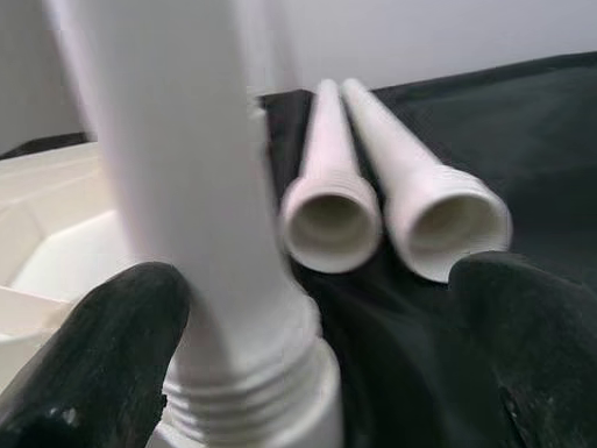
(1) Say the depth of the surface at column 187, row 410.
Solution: 10.8 centimetres
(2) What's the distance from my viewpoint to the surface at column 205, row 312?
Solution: 10.0 centimetres
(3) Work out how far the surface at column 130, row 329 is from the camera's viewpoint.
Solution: 7.1 centimetres
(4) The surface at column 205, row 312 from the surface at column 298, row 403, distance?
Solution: 3.5 centimetres
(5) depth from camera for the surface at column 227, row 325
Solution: 10.2 centimetres
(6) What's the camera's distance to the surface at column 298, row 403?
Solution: 11.4 centimetres
